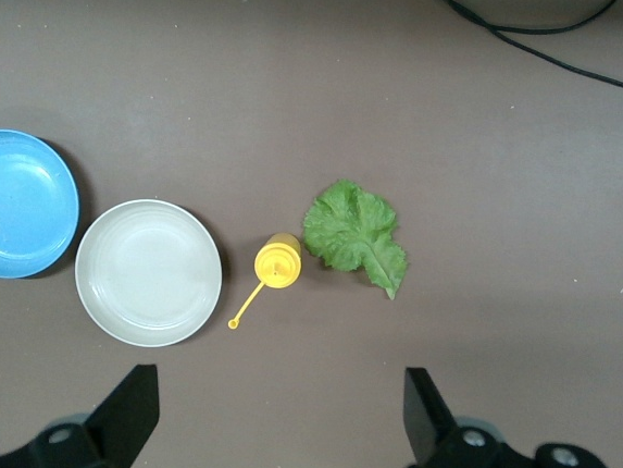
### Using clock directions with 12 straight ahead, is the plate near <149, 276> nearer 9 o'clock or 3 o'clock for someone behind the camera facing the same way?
9 o'clock.

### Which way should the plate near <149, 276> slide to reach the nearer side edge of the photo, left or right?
Left.

